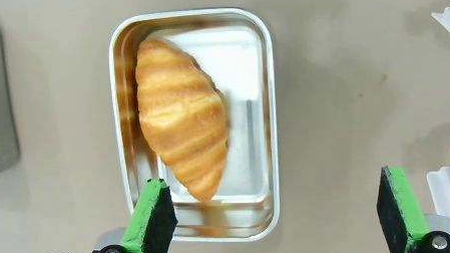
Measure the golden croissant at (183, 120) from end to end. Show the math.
Physical size ≈ 12.1 cm
Edges: (177, 49), (189, 191)
Size in pixels = √((189 − 177)² + (191 − 49)²) = 143 px
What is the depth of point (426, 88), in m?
0.308
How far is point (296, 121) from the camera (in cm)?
32.0
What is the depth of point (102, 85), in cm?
32.7
